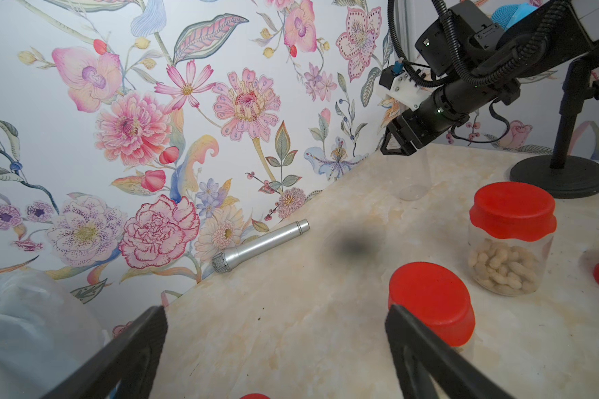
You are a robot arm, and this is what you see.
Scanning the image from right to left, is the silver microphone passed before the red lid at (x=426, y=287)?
no
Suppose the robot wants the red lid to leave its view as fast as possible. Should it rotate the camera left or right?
left
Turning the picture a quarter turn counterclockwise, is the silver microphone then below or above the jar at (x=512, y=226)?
below
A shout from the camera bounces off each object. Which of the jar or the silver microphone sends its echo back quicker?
the jar
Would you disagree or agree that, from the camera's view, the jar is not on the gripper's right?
disagree
